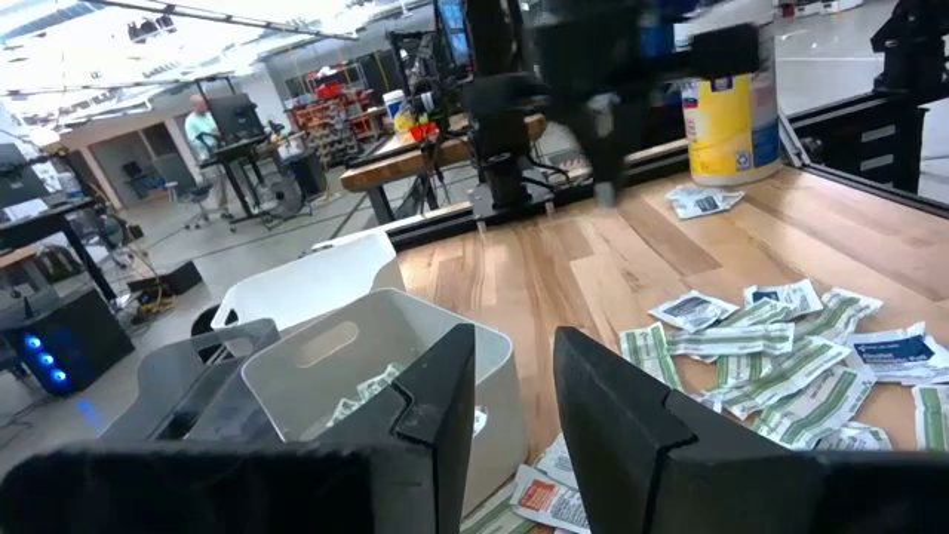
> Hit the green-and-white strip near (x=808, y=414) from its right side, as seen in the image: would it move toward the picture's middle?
Yes.
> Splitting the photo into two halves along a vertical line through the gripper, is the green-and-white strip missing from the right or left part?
Left.
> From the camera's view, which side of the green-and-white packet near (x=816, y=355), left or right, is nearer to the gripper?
Left.
